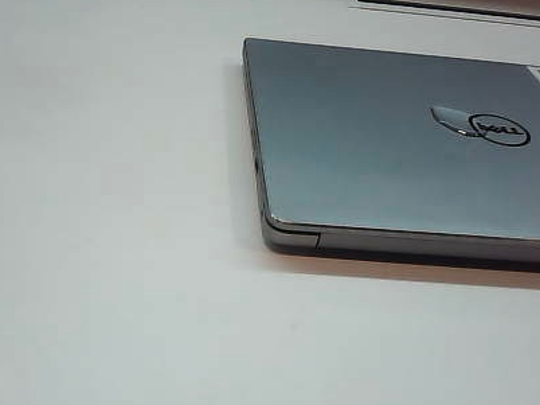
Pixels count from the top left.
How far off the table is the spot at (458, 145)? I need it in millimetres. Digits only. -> 21
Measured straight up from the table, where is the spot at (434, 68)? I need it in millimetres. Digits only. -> 21
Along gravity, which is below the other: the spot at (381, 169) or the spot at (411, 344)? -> spot at (411, 344)
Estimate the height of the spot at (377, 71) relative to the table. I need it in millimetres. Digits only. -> 21
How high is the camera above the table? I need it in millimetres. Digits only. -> 208
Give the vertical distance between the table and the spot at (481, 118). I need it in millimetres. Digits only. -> 21
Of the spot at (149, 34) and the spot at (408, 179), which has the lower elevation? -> spot at (149, 34)
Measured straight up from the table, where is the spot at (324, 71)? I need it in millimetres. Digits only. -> 21
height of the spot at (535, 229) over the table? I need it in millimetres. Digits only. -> 21
